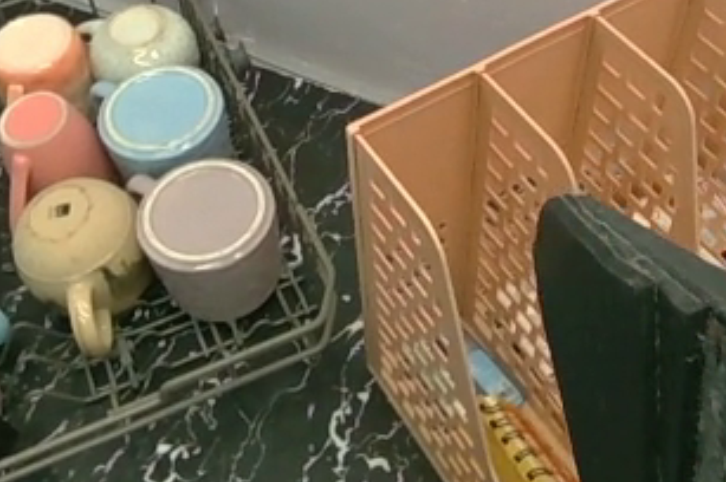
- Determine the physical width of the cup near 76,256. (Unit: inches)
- around 4.3 inches
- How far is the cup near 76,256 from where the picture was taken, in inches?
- around 26.2 inches
